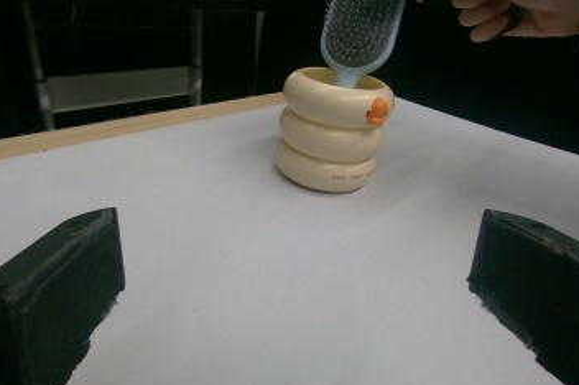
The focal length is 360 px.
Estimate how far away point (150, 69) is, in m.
1.790
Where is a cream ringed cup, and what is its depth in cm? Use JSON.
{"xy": [333, 137], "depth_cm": 31.1}
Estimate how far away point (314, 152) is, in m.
0.321
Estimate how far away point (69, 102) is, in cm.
159.7
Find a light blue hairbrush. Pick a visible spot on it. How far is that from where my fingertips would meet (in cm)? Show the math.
Where the fingertips would meet: pixel (295, 221), depth: about 11.4 cm
Light blue hairbrush: pixel (361, 38), depth: about 32.1 cm
Forward = object depth - fingertip depth = 32.1 - 11.4 = 20.7 cm
Right of the fingertips: about 7.7 cm
Down from the fingertips: about -15.1 cm
Straight-line distance = sqrt(forward^2 + right^2 + down^2) = sqrt(20.7^2 + 7.7^2 + (-15.1)^2) = 26.8 cm
